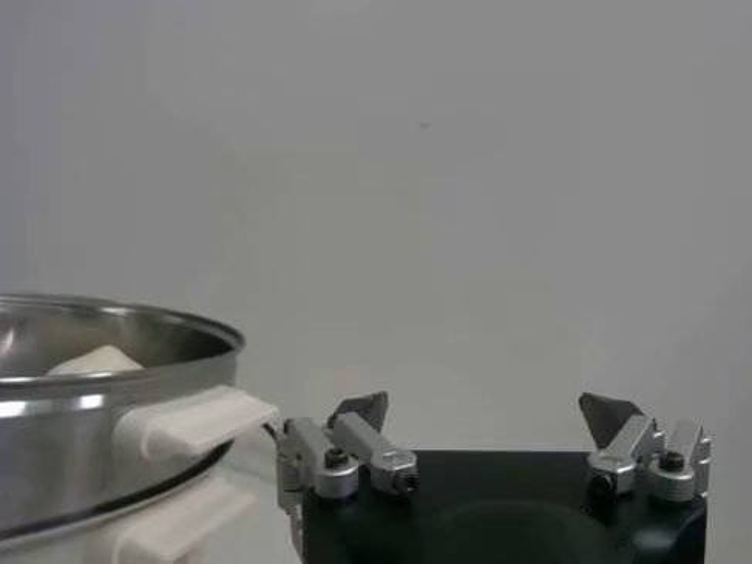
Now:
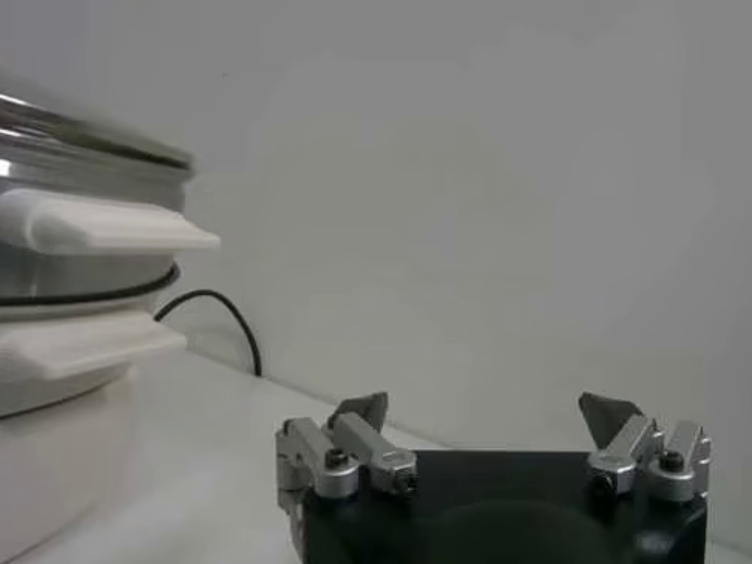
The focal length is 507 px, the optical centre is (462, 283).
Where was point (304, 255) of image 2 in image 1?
[329, 370]
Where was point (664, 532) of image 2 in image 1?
on the gripper
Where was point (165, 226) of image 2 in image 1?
[237, 410]
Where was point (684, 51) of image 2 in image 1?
[646, 160]
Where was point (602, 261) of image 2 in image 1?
[601, 350]
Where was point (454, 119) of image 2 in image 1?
[452, 236]
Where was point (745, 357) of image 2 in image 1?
[742, 425]
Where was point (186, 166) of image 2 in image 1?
[239, 342]
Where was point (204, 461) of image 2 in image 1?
out of view
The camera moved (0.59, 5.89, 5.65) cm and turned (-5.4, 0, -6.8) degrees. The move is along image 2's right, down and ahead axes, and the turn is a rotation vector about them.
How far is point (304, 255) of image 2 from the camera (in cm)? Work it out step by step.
Match in image 1: (329, 370)
Lens distortion: small
Corrected for the turn = (329, 370) rotated by (5.4, 0, 6.8) degrees = (324, 305)
Shift in y = 305 - 255 = 50 px
Pixels from centre = 305 - 283 = 22 px
Depth = (focal length * move down - pixels from centre * move ahead) / shift = (507 * 5.89 - 22 * 5.65) / 50 = (2986.23 - 124.3) / 50 = 2861.93 / 50 = 57.2 cm
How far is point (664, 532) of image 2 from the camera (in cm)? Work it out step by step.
Match in image 1: it moves with the camera, so can't triangulate
Estimated depth ≈ 13.0 cm
